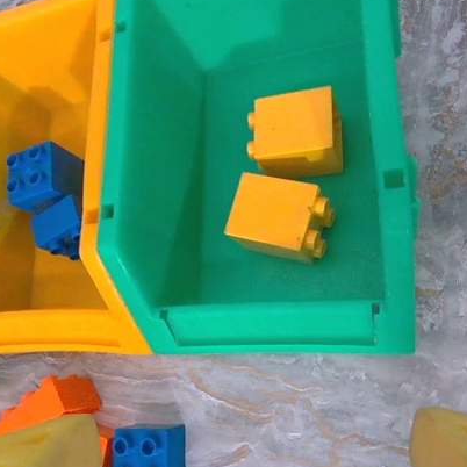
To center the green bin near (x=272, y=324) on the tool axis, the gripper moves 9 millimeters to the right and 34 millimeters down.
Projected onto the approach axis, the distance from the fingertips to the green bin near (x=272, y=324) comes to 94 millimeters.
